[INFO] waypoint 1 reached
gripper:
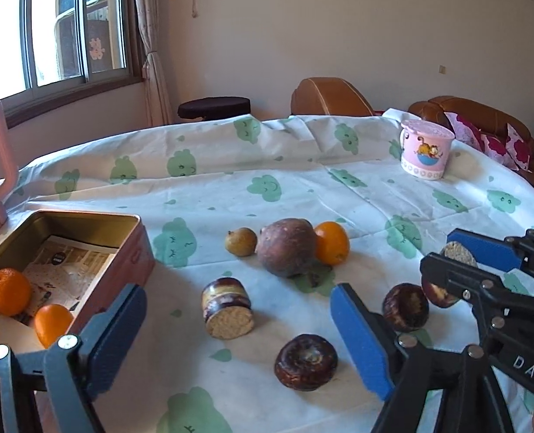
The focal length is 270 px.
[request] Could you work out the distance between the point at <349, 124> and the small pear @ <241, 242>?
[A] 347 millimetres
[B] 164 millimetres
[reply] [A]
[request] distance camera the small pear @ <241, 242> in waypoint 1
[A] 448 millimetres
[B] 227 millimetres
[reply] [B]
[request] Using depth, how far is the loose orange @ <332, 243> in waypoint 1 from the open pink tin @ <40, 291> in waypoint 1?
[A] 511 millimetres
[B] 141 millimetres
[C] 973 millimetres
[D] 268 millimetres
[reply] [D]
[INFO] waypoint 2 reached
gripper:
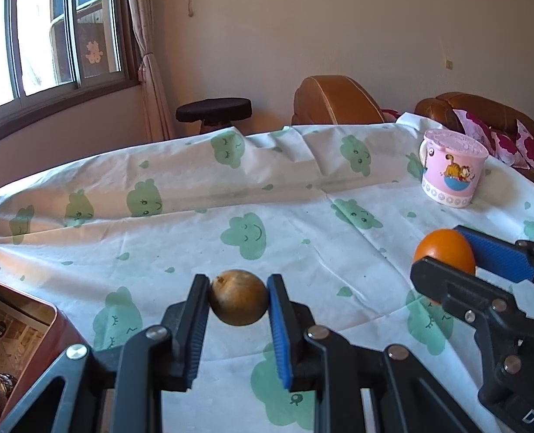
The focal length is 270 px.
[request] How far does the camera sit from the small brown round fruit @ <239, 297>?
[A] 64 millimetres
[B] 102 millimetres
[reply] [B]
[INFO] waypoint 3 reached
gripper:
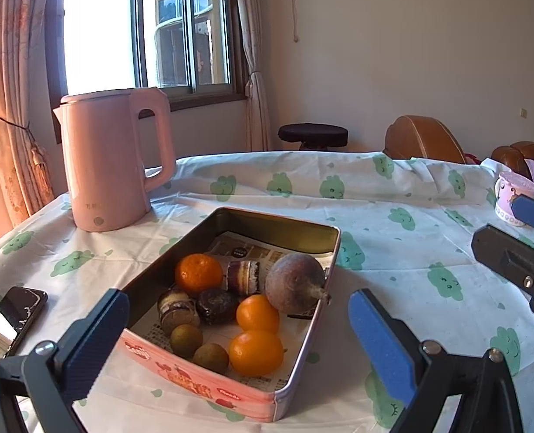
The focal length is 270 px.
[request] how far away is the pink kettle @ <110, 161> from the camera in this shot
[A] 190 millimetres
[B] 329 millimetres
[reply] [B]
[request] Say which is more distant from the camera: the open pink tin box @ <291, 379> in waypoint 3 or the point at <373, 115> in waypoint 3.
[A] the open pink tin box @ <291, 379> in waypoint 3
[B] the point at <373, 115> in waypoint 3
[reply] [B]
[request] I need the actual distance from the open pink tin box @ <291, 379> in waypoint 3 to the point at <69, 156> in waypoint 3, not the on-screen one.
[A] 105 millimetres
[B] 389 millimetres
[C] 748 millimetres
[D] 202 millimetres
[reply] [B]
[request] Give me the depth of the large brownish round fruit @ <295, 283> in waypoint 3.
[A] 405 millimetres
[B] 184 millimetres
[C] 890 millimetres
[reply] [B]
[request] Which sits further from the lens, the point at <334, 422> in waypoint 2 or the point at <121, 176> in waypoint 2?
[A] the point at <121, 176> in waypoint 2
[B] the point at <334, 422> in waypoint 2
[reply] [A]
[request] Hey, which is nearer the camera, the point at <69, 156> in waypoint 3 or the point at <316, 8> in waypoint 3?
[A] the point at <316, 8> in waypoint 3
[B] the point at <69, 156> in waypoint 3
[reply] [B]
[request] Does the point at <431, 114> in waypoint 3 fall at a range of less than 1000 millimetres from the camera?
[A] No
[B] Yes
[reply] [A]
